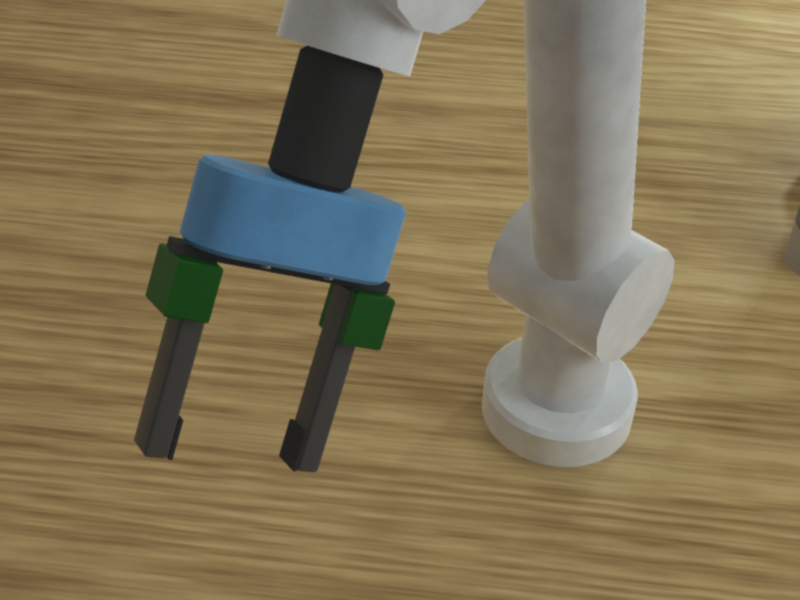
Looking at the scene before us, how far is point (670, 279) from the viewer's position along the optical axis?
0.829m

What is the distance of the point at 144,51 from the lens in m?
1.302

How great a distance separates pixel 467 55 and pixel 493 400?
1.819 feet

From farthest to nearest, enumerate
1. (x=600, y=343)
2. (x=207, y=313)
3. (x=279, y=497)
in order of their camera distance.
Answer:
(x=279, y=497) → (x=600, y=343) → (x=207, y=313)

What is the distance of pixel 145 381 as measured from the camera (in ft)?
3.051

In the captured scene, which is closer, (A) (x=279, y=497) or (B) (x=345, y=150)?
(B) (x=345, y=150)

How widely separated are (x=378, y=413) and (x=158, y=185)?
350 millimetres

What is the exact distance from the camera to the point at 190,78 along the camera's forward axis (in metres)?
1.264

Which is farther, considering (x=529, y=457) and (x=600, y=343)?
(x=529, y=457)

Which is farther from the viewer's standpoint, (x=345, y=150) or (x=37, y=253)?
(x=37, y=253)

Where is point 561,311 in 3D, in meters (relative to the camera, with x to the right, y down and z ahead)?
(0.106, 0.008, 0.796)

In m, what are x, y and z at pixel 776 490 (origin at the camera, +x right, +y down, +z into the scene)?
(0.270, 0.137, 0.871)

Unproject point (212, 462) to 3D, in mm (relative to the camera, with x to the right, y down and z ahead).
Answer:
(-135, 117, 871)

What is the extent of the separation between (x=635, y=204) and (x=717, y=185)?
0.090 m

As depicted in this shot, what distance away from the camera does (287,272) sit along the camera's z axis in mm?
596

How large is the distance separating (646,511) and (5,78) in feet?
2.618

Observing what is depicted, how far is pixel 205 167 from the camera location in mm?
561

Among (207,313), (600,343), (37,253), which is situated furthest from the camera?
(37,253)

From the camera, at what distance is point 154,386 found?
0.589 metres

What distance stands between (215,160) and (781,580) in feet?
1.612

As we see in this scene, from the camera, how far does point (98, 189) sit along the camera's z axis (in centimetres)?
111.3

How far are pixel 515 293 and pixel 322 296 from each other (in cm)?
23.8

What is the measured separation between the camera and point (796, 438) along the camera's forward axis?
910 millimetres
